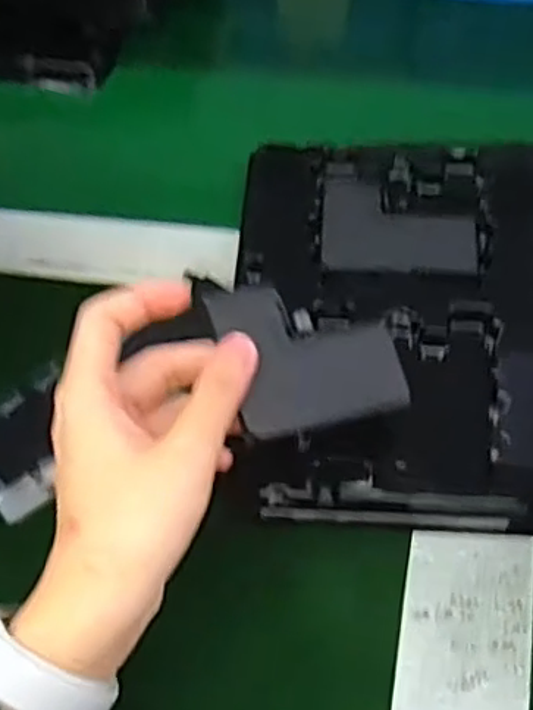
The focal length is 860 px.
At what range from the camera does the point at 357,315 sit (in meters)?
0.413

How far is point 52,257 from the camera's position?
0.483 meters

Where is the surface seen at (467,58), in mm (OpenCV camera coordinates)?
(143, -209, 625)

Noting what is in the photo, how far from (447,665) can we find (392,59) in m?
0.452

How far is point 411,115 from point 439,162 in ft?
0.653

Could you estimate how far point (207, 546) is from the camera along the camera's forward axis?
0.354 metres

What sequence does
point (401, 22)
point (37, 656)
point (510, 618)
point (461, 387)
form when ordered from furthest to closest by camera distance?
1. point (401, 22)
2. point (461, 387)
3. point (510, 618)
4. point (37, 656)

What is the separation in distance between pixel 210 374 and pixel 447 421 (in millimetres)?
142

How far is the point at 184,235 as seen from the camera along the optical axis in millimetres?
480

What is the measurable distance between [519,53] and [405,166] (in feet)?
0.696

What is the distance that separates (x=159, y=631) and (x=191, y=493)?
0.215 ft

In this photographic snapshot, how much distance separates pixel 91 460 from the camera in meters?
0.306

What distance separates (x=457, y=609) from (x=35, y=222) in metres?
0.314

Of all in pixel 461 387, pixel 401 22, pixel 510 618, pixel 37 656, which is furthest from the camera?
pixel 401 22

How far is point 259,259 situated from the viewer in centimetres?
44.1

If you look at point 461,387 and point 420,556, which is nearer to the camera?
point 420,556

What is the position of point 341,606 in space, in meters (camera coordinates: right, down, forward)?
(0.031, 0.104, 0.345)

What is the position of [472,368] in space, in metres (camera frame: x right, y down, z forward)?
(0.099, 0.007, 0.414)

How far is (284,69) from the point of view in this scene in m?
0.660

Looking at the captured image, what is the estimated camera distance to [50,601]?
0.959 ft

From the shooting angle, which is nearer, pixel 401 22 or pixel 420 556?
pixel 420 556

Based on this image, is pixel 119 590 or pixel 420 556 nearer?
pixel 119 590

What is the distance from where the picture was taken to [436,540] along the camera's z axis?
36.4cm
